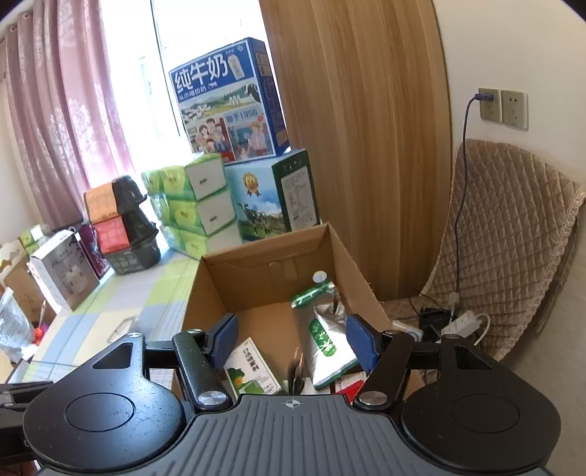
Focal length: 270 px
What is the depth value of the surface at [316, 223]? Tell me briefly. Relative to the camera, the surface at [316, 223] sits at a depth of 676 millimetres.
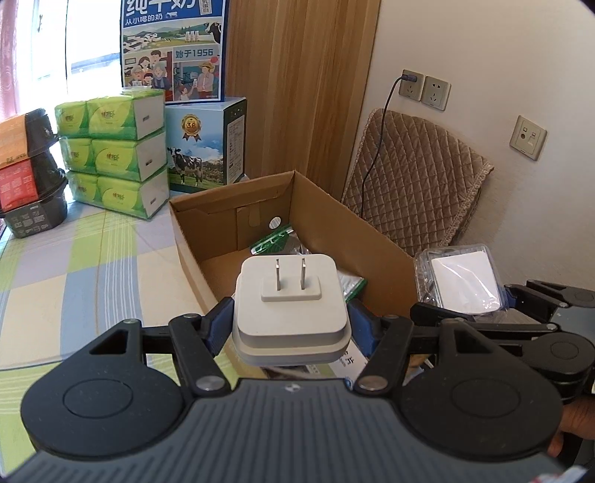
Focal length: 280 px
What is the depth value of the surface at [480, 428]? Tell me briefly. Relative to the camera, the surface at [480, 428] sits at a depth of 37 millimetres.
